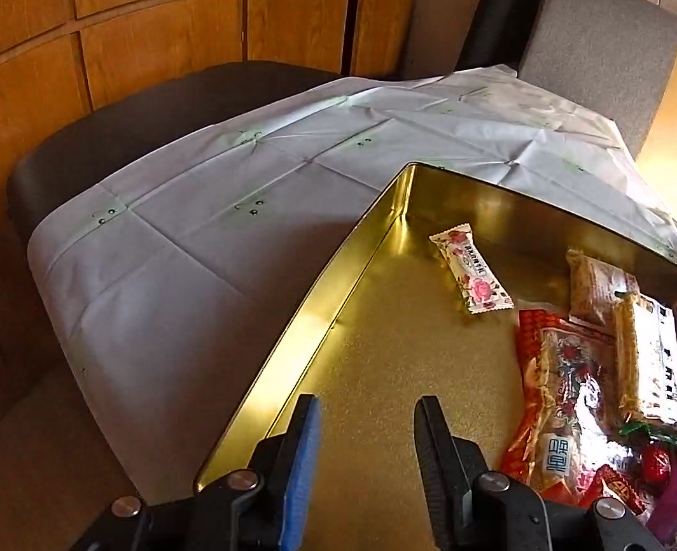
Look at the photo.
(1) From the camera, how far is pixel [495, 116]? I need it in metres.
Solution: 0.532
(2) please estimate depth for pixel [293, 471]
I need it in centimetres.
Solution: 8.1
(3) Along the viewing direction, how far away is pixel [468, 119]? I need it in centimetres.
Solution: 49.4
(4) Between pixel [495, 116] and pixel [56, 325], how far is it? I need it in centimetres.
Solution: 61.2
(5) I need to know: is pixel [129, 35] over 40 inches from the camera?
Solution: no
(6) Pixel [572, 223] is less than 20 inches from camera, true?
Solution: yes
